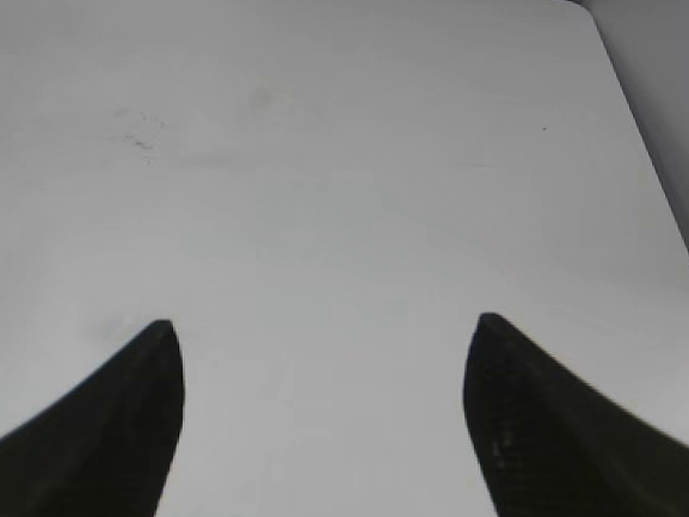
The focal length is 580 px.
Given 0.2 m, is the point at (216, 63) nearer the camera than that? Nope.
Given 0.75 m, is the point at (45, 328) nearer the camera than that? Yep.
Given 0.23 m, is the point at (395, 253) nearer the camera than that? Nope.
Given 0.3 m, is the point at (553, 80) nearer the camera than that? Nope.
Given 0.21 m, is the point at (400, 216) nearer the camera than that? Nope.
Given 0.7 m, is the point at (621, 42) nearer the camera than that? Yep.
